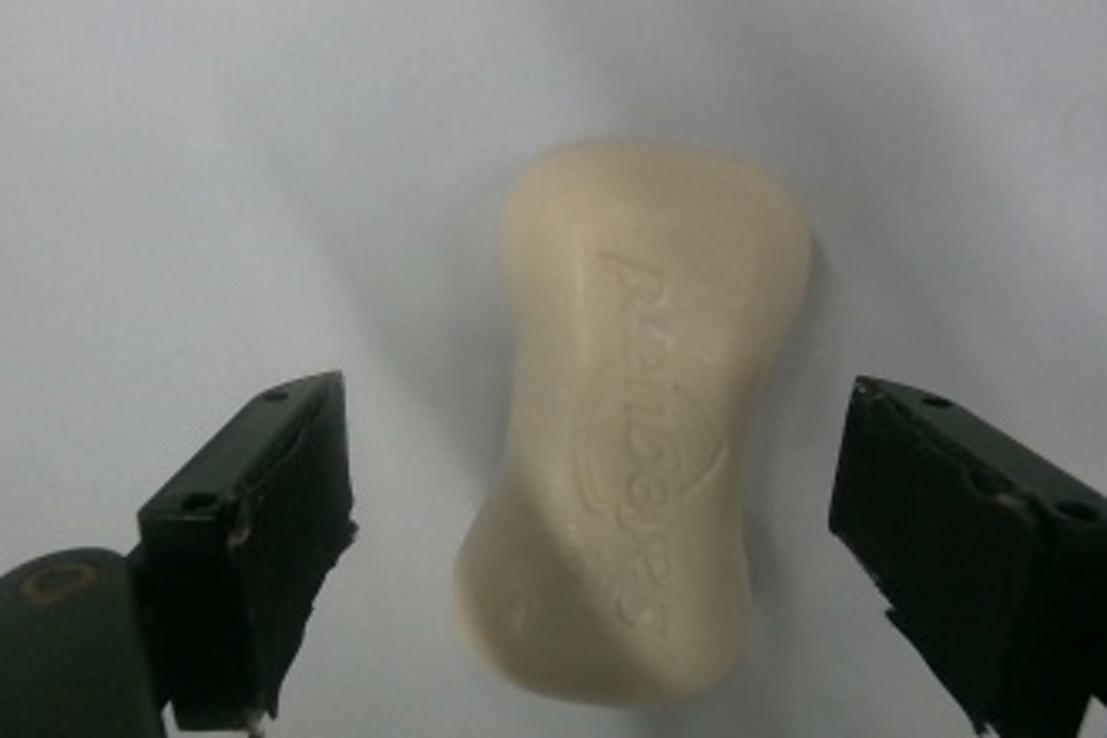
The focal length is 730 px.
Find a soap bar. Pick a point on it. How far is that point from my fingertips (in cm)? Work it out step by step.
Where the fingertips would meet: pixel (576, 431), depth ≈ 11.2 cm
Soap bar: pixel (655, 246), depth ≈ 10.9 cm
Forward = object depth - fingertip depth = 10.9 - 11.2 = -0.3 cm
Right of the fingertips ≈ 1.2 cm
Down from the fingertips ≈ -2.8 cm
Total distance = sqrt(forward^2 + right^2 + down^2) = sqrt((-0.3)^2 + 1.2^2 + (-2.8)^2) = 3.1 cm
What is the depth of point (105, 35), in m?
0.137
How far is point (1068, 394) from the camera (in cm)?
14.3
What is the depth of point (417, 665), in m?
0.149
